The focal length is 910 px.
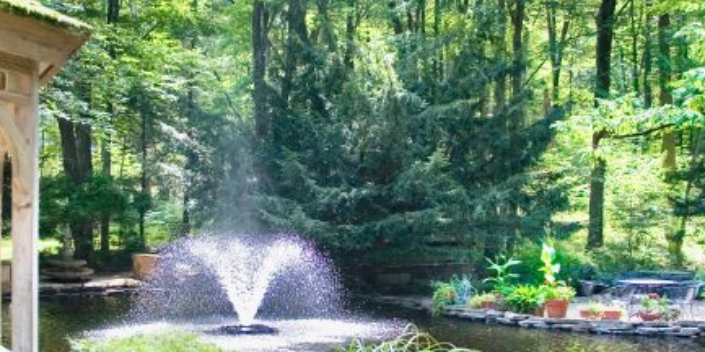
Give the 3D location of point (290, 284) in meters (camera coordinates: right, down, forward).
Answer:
(-1.36, 2.36, 19.78)

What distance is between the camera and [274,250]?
2007cm

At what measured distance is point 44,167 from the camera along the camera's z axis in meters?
30.5

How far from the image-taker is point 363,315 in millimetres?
16709

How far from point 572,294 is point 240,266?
7.49 meters

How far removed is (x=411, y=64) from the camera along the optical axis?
21614mm

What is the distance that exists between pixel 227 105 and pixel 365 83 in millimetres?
5904

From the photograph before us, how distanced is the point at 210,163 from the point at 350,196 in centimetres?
419

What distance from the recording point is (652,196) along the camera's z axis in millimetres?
22149

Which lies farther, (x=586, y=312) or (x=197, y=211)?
(x=197, y=211)

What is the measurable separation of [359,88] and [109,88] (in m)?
5.49

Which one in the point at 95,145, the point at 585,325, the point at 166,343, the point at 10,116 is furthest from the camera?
the point at 95,145

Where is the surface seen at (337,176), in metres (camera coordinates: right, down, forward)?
(-0.35, 0.02, 20.48)

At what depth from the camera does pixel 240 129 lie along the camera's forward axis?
874 inches

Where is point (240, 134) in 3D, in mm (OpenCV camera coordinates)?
(-2721, -994, 21915)

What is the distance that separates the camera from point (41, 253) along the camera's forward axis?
22.6m

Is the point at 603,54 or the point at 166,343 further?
the point at 603,54

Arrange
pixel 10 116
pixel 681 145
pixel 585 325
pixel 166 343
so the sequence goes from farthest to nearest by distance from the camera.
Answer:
1. pixel 681 145
2. pixel 585 325
3. pixel 166 343
4. pixel 10 116

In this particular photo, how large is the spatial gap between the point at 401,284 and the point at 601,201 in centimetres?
610

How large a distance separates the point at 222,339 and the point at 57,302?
19.0ft

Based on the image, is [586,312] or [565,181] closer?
[586,312]

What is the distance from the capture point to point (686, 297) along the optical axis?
14.8 metres

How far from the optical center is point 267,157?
2115 centimetres
